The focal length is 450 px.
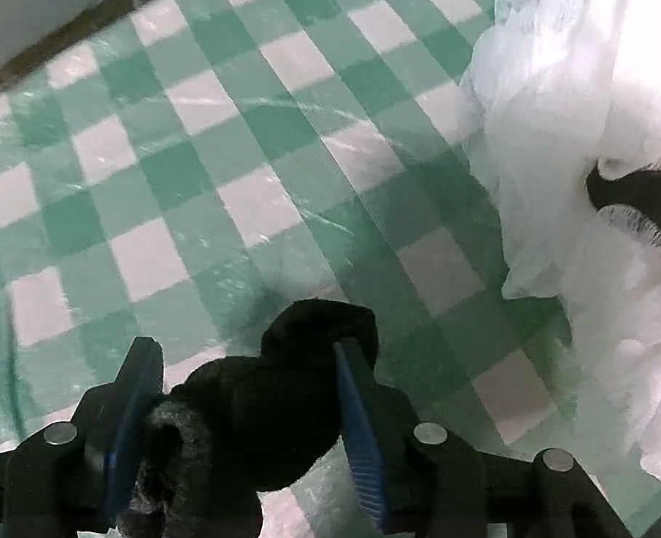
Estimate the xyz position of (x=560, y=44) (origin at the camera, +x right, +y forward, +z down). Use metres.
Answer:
(0.053, 0.080, -0.046)

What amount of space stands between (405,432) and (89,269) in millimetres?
170

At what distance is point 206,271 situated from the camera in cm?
19.8

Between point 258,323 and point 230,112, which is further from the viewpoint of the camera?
point 230,112

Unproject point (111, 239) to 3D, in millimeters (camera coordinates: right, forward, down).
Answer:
(-104, 196, -13)

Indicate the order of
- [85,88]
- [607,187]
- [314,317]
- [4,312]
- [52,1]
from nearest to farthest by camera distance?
[607,187] < [314,317] < [4,312] < [85,88] < [52,1]

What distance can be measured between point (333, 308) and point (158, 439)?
0.063m

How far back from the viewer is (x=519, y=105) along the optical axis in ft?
0.291

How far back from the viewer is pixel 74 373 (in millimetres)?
172

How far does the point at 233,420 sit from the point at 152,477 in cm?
2.3

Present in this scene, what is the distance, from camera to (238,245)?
0.203 meters

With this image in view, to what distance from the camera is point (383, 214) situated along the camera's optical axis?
0.211 m

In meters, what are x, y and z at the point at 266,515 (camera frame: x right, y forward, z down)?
(-0.022, 0.167, 0.104)

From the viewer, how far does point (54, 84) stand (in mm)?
206

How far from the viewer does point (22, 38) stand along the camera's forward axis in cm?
59.9

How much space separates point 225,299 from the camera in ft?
0.641

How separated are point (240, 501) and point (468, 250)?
6.22 inches

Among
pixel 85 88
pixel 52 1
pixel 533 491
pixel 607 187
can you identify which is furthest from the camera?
pixel 52 1

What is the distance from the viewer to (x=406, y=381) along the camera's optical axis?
0.190m

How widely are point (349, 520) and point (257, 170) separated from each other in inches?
6.59

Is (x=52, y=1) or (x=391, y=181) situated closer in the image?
(x=391, y=181)

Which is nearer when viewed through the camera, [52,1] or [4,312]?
[4,312]

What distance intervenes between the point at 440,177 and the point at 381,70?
0.070 metres
